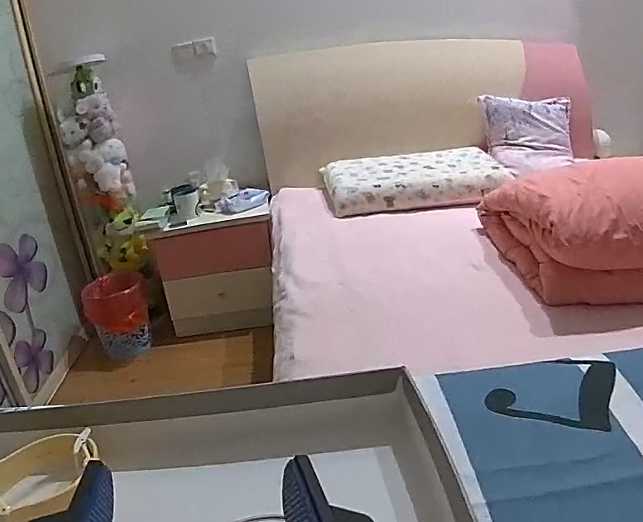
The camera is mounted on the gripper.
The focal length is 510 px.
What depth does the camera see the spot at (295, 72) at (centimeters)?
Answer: 195.1 cm from the camera.
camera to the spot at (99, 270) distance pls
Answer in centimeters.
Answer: Approximately 212.1 cm.
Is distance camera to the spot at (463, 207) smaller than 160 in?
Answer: Yep
